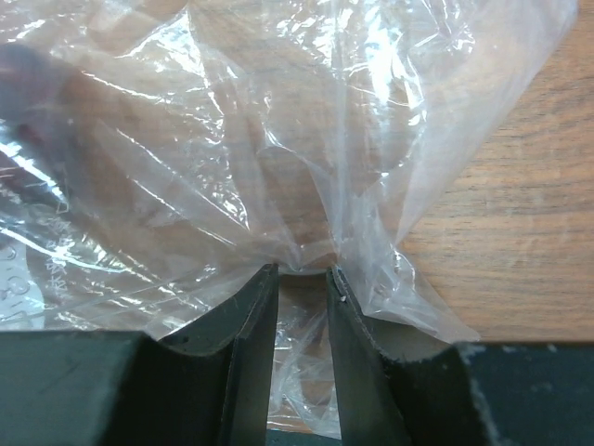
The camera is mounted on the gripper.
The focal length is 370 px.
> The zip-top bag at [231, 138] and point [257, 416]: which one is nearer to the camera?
point [257, 416]
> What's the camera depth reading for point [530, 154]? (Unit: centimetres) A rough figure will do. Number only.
13
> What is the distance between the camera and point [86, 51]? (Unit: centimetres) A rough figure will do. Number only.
14
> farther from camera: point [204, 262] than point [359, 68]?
Yes.
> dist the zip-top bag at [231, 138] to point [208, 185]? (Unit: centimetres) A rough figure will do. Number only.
2
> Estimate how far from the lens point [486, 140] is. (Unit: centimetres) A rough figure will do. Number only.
13
